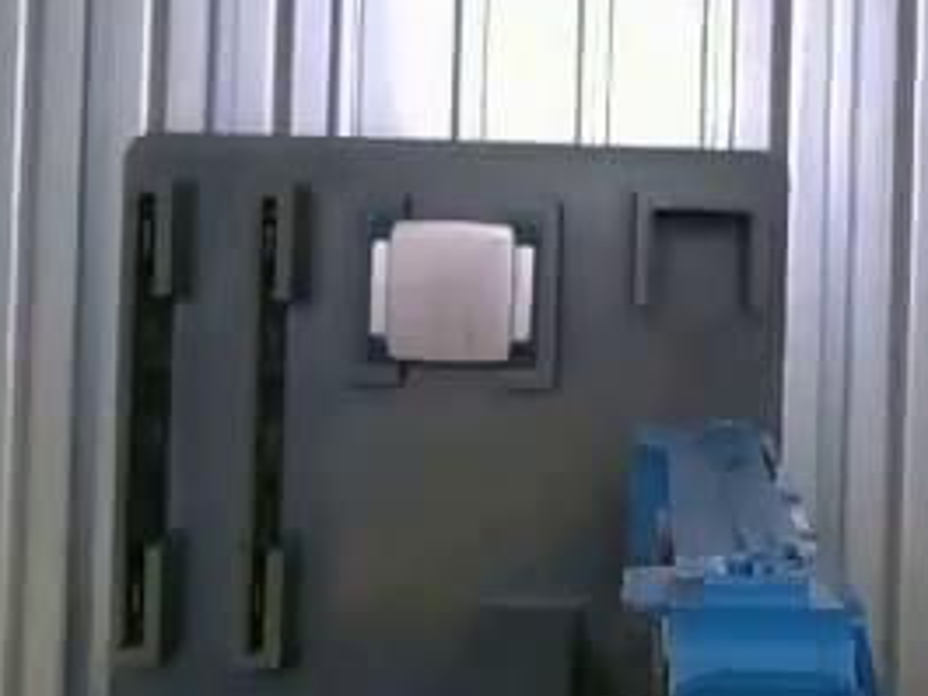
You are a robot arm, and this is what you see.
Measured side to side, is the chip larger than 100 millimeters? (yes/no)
no
